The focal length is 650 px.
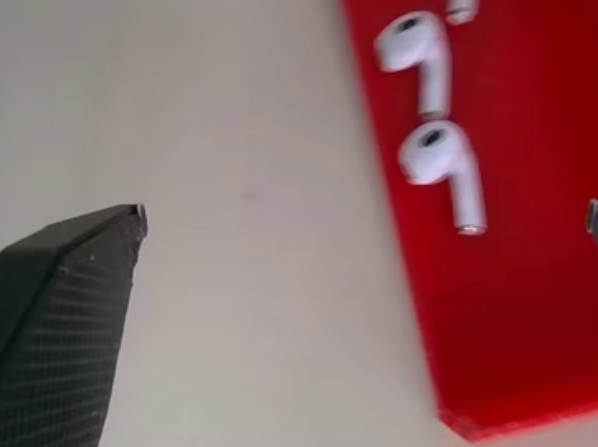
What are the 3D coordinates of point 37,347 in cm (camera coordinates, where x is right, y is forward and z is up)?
(-2.6, 6.9, -1.2)

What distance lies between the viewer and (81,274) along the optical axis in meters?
0.08

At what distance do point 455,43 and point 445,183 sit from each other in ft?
0.18

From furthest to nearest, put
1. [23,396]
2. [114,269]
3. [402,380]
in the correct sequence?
[402,380] > [114,269] > [23,396]

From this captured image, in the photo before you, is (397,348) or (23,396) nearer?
(23,396)

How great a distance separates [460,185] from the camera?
218 mm

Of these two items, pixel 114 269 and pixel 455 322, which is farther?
pixel 455 322

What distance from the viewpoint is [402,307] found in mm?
218

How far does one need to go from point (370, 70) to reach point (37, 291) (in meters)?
0.18

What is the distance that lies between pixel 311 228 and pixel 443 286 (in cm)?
4.8

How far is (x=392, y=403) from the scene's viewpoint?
212 millimetres

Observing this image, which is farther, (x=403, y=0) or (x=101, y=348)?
(x=403, y=0)

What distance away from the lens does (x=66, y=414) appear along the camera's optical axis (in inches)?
2.99

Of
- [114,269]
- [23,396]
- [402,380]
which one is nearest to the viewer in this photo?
[23,396]

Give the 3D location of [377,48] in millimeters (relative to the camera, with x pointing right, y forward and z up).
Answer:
(29, 235, 64)

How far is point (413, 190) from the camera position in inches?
8.81

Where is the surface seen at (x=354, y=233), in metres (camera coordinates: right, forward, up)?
(0.019, 0.224, -0.003)

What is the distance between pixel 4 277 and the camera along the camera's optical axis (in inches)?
2.91

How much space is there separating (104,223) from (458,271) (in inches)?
5.88

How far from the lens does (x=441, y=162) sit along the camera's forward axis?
21.5 cm

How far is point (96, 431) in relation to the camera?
87mm

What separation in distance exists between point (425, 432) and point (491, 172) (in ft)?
0.29

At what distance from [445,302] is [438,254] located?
1.6 cm
